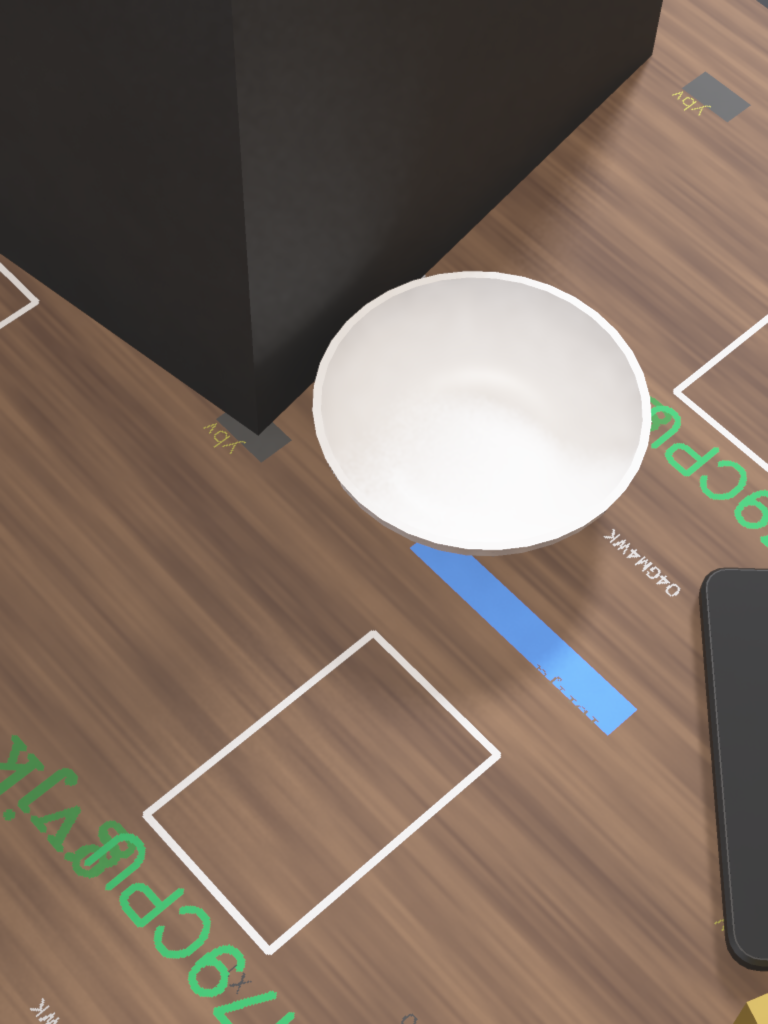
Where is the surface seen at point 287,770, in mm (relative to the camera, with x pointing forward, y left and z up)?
(626, 33, -87)

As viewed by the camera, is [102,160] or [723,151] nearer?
[102,160]

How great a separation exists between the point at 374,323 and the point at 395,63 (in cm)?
11.1

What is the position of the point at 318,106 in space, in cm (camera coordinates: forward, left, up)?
(58.9, 2.1, 12.9)

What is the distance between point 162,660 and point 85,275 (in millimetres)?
155

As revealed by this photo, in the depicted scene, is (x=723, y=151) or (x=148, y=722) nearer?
(x=148, y=722)

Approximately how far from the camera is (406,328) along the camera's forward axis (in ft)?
2.303

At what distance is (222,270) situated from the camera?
626 millimetres

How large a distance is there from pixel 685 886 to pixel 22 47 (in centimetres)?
35.1

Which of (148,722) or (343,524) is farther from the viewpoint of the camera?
(343,524)

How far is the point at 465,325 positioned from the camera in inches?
27.86

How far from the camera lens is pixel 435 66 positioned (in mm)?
640

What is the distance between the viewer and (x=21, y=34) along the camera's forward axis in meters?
0.605

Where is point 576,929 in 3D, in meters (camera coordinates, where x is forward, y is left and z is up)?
(0.599, -0.062, -0.135)

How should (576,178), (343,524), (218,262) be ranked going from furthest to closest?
(576,178)
(343,524)
(218,262)

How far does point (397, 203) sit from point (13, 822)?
0.850 ft

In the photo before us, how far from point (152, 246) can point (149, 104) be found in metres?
0.075

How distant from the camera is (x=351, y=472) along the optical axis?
0.669m

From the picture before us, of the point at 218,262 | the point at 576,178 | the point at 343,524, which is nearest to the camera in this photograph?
the point at 218,262

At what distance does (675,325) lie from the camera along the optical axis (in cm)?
72.9

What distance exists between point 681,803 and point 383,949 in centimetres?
11.2

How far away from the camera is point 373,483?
0.675 m

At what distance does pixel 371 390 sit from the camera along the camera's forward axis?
69.6cm
